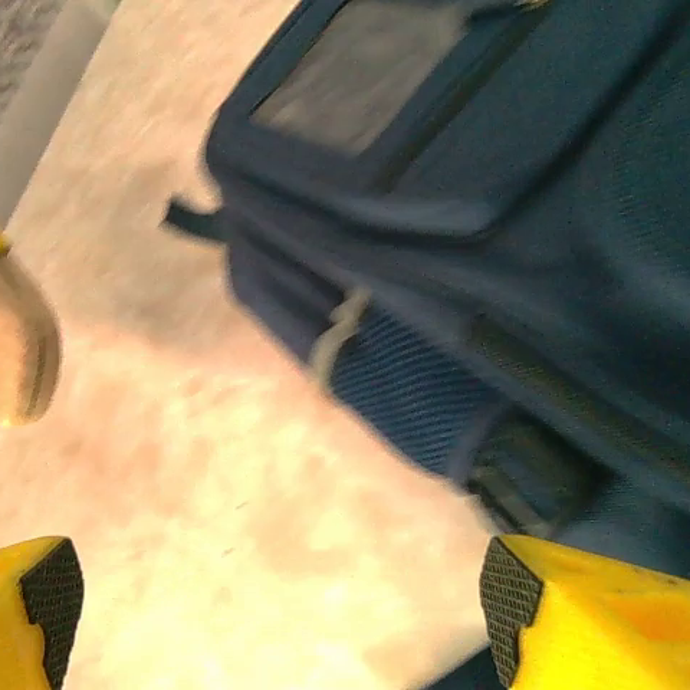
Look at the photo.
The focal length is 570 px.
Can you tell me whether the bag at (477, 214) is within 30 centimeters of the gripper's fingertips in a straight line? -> Yes.
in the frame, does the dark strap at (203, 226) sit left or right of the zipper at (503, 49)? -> left
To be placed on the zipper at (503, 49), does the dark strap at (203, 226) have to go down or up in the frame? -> up
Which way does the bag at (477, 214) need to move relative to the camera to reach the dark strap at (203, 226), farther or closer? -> farther
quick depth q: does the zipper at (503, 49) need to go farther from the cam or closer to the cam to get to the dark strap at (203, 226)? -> farther
